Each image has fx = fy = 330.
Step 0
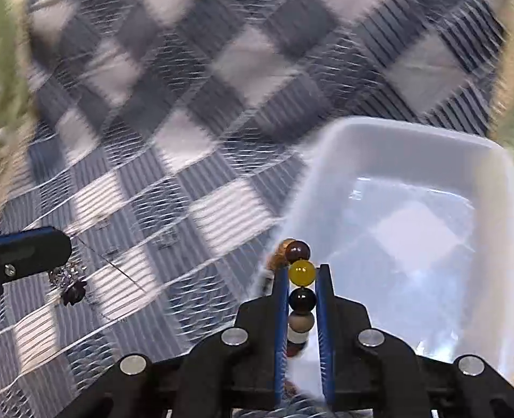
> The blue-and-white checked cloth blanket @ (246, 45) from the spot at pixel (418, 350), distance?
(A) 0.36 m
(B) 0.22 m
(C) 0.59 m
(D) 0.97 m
A
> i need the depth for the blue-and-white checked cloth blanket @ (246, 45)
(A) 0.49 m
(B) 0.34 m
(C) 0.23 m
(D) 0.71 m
B
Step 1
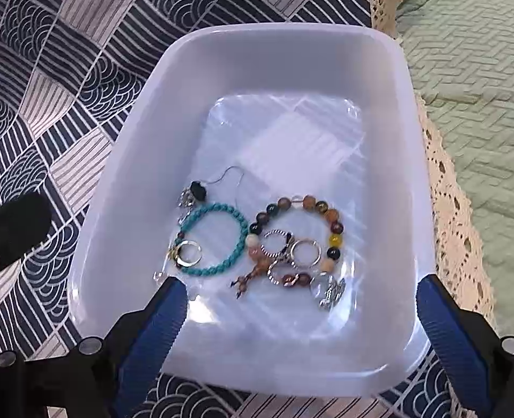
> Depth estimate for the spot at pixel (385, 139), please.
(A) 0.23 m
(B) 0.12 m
A
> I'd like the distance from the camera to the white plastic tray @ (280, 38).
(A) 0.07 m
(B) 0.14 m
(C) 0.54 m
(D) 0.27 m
D
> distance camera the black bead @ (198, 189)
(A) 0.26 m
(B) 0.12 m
A
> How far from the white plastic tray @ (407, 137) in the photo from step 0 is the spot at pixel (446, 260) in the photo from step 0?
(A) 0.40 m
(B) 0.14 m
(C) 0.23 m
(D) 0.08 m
B
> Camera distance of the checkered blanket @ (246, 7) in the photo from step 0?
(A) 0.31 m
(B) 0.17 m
A
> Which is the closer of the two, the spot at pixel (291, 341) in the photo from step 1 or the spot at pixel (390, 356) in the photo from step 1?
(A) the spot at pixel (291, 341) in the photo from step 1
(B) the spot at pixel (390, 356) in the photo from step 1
B
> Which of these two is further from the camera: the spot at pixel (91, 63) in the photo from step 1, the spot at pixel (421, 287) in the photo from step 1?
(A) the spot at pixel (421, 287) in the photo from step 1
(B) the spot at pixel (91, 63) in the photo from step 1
B
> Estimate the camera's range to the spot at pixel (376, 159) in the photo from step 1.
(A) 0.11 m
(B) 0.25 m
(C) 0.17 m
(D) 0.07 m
B
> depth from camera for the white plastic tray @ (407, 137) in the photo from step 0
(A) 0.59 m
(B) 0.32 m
B
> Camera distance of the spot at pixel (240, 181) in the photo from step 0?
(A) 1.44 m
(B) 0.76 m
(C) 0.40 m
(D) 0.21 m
C
